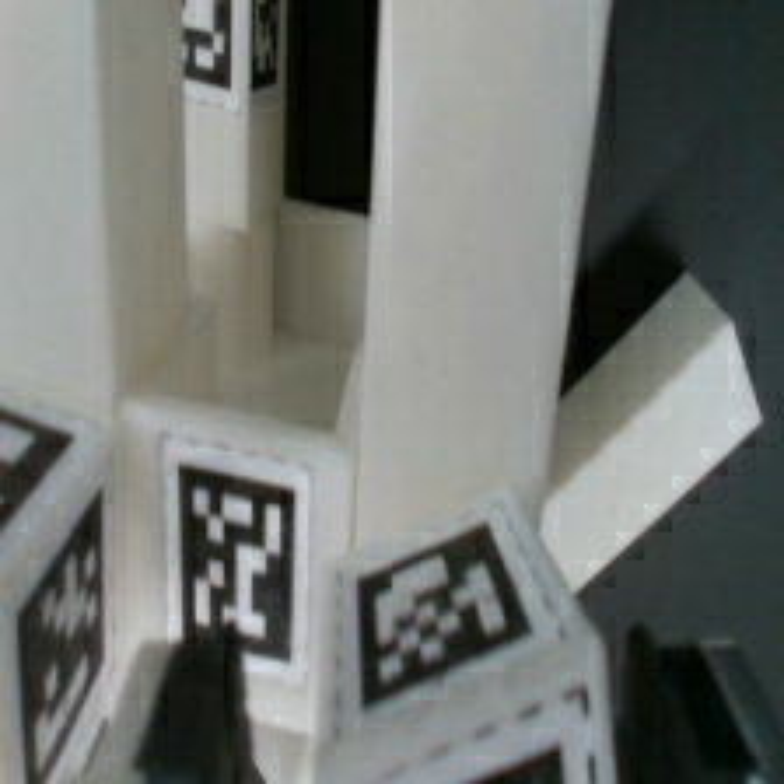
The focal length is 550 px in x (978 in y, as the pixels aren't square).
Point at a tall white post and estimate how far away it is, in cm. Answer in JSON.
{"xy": [474, 246], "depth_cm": 8.7}
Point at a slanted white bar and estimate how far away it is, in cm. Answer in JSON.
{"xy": [649, 421], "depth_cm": 16.4}
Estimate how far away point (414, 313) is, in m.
0.090
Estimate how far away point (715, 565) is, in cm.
20.4
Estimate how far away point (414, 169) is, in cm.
8.5
